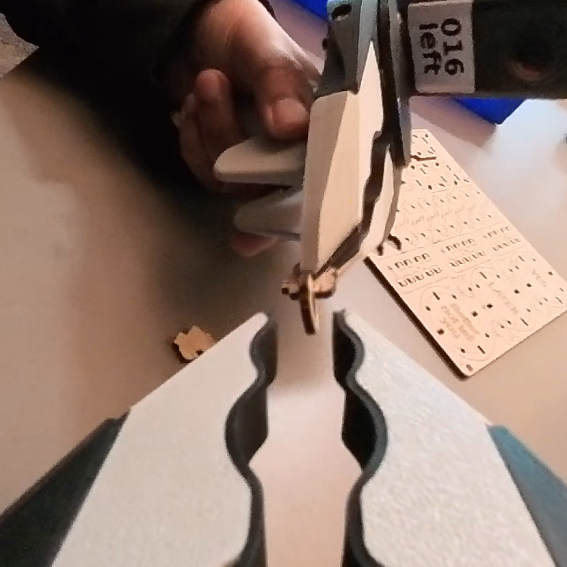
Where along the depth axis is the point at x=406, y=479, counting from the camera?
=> About 7.8 cm.
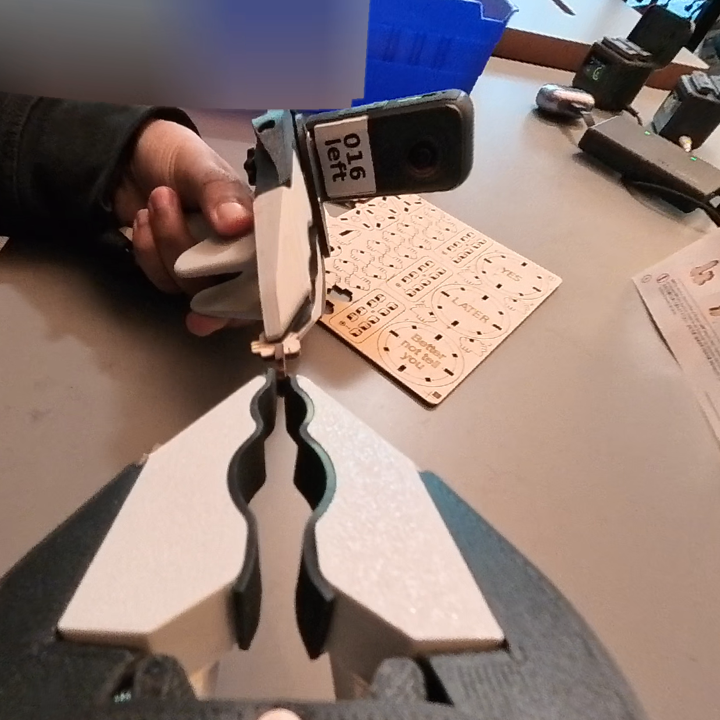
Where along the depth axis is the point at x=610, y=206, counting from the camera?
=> About 50.5 cm.
